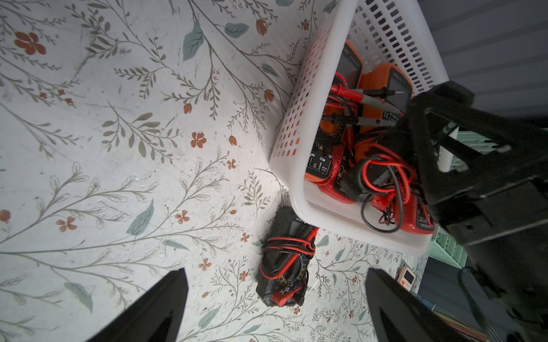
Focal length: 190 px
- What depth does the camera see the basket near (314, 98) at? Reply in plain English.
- Roughly 6.2 inches from the viewpoint.
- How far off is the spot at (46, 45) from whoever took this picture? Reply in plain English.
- Roughly 5.6 inches from the viewpoint.
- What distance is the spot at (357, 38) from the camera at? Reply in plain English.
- 10.4 inches from the camera.
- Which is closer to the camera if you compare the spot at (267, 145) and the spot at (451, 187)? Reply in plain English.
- It's the spot at (451, 187).
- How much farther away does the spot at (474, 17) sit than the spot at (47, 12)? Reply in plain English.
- 6.5 inches behind.
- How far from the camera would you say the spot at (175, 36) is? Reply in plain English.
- Approximately 7.3 inches.
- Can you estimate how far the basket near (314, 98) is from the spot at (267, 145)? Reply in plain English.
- Just about 4.4 inches.
